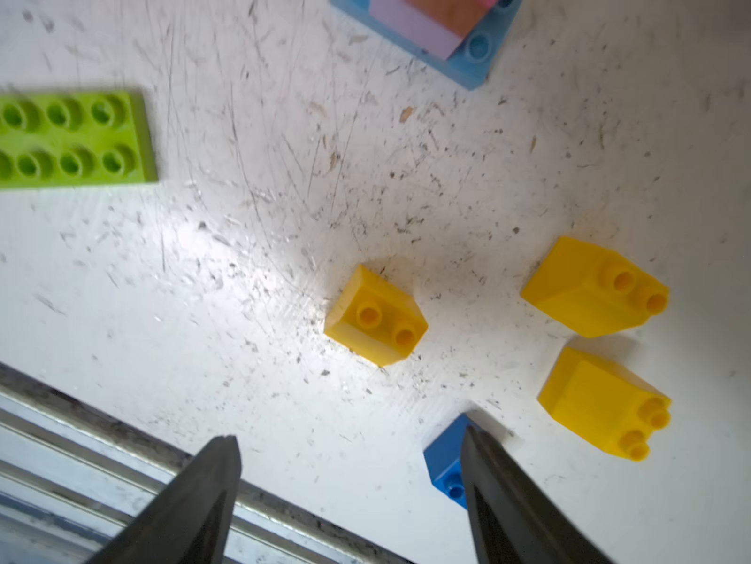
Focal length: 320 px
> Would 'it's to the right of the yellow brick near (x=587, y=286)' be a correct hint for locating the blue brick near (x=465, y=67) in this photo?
No
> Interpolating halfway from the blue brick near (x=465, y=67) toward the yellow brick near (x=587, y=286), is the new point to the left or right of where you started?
Right
